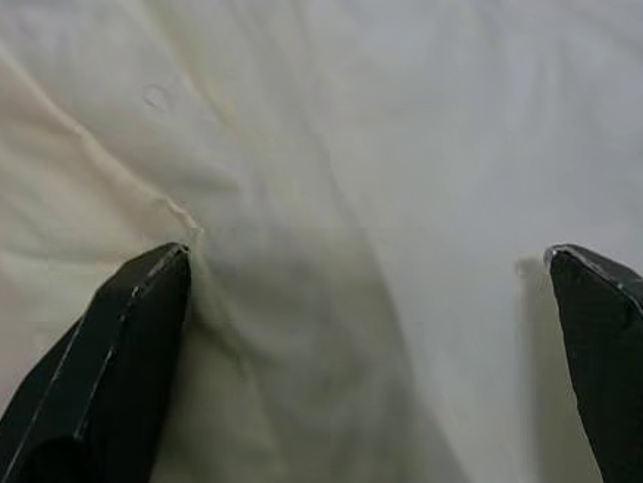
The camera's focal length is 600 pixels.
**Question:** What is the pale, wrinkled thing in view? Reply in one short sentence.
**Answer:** It looks like a piece of creased fabric.

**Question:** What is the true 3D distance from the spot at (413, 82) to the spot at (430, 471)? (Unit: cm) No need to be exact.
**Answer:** 9 cm

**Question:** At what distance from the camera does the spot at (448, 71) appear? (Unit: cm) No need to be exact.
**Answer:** 14 cm

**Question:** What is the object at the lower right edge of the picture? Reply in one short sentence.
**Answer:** It is one of your own gripper's fingers.

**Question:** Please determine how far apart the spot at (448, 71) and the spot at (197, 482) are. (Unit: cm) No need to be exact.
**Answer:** 11 cm

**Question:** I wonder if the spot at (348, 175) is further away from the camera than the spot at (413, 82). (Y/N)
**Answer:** N

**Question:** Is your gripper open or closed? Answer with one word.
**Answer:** Open

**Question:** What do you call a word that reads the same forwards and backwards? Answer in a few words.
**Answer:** A palindrome

